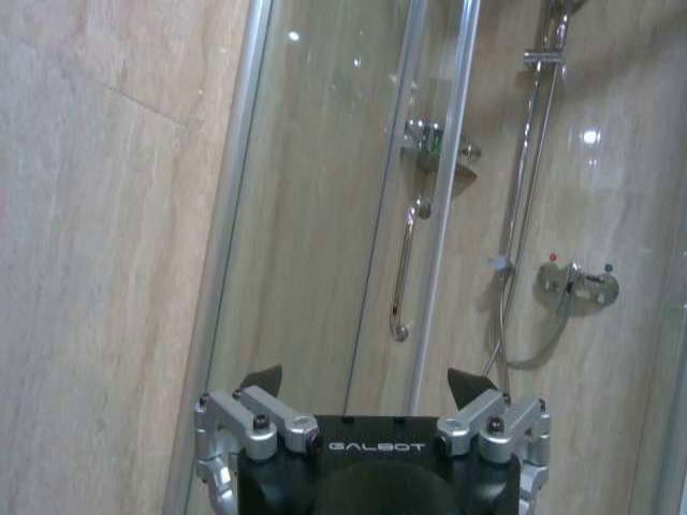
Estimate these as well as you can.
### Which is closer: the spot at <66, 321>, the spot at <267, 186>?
The spot at <66, 321>

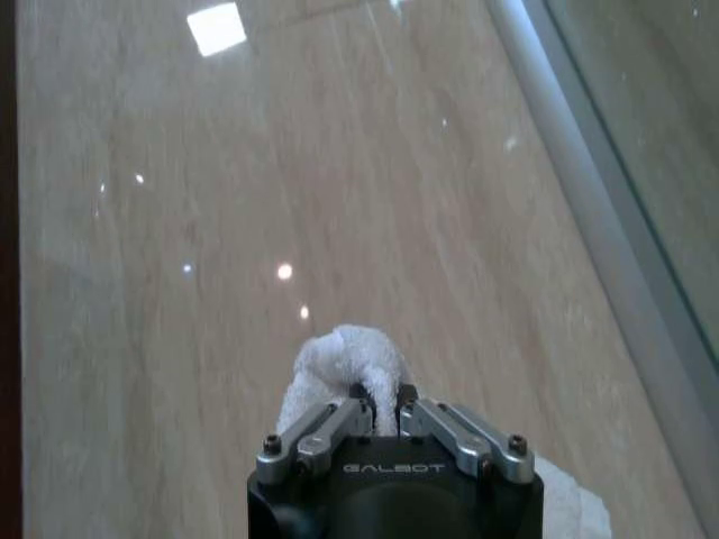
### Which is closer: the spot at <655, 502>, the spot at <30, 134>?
The spot at <655, 502>

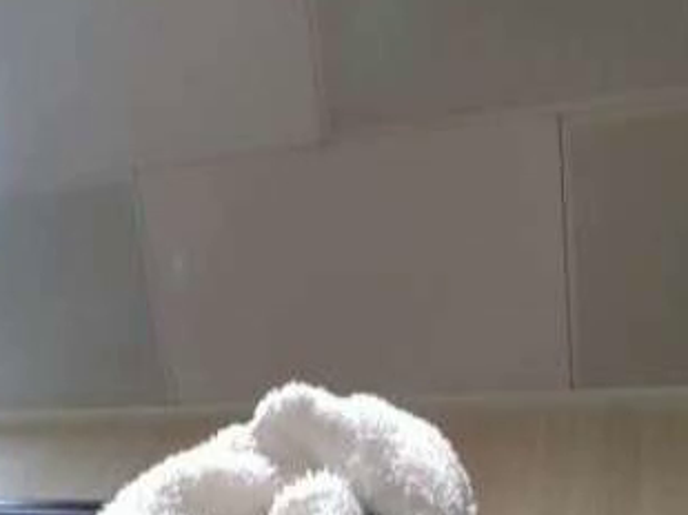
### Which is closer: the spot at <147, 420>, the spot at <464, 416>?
The spot at <464, 416>

